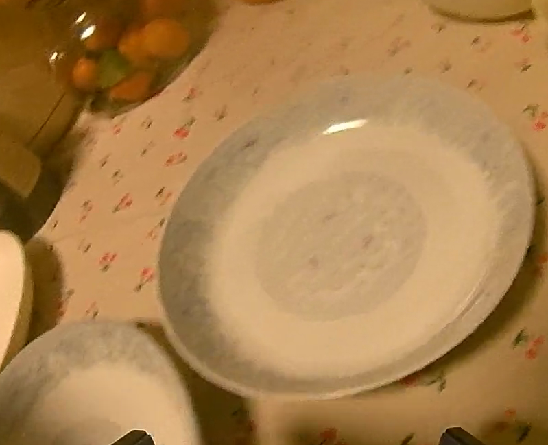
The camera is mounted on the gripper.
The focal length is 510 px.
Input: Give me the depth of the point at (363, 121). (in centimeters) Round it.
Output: 26 centimeters
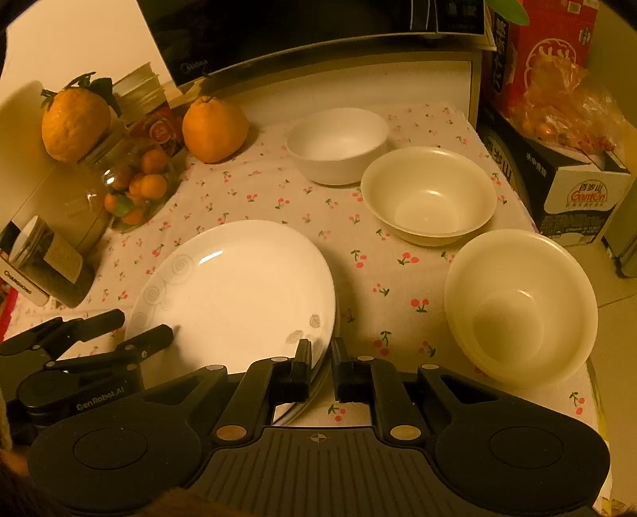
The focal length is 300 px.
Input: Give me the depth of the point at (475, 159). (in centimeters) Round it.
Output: 29 centimeters
